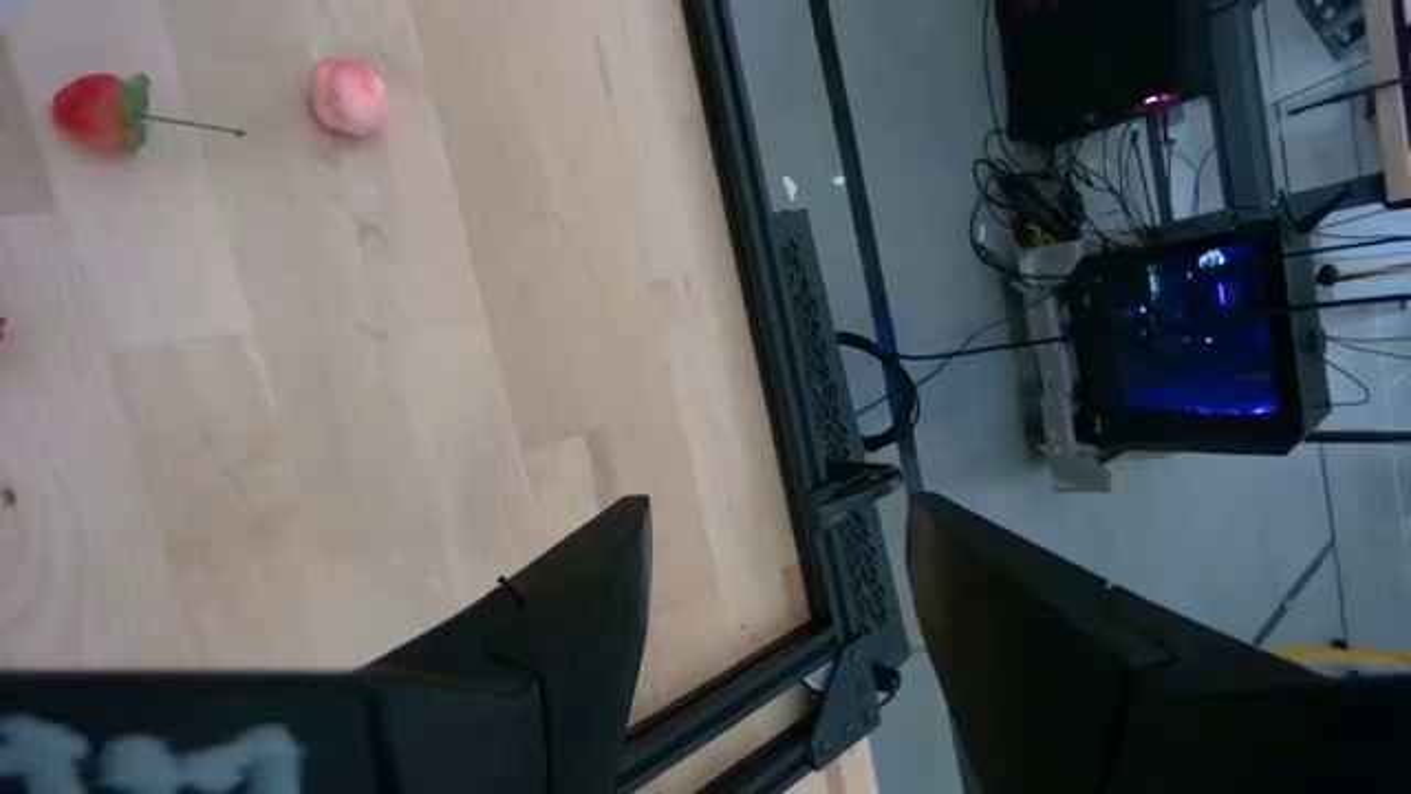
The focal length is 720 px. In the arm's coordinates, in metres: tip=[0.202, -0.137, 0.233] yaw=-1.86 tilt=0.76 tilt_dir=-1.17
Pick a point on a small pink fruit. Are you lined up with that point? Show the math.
Small pink fruit: at (345, 89)
Where the gripper would land if lowered straight down: (393, 485)
Gap right in the picture ≈ -0.032 m
Gap up in the picture ≈ 0.159 m
Picture right, in the arm's axes = (cos(yaw), sin(yaw)) = (cos(-1.86), sin(-1.86)) = (-0.285, -0.958)
Picture up, in the arm's axes = (-sin(yaw), cos(yaw)) = (0.958, -0.285)
Move = gap right × picture right + gap up × picture up = -0.032 × (-0.285, -0.958) + 0.159 × (0.958, -0.285) = (0.161, -0.015) m
Target = tip + move = (0.202, -0.137) + (0.161, -0.015) = (0.363, -0.152) m
Length of the move = √(0.161² + (-0.015)²) = 0.162 m
Lined up (within 0.02 m)? 0.162 ≥ 0.02, so no
